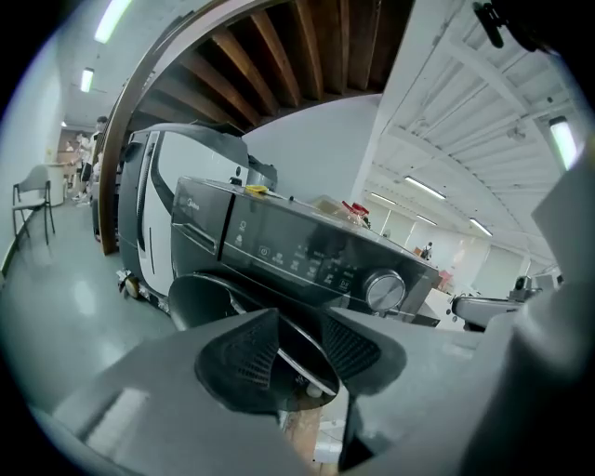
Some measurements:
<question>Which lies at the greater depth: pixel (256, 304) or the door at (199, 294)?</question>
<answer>The door at (199, 294)</answer>
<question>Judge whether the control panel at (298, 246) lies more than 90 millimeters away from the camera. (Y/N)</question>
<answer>Y</answer>
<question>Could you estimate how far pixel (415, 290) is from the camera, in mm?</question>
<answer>183 millimeters</answer>
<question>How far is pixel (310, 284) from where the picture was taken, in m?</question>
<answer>0.209 meters</answer>
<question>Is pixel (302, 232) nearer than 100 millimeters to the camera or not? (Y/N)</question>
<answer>N</answer>
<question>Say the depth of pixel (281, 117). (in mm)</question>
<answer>1321 millimeters</answer>
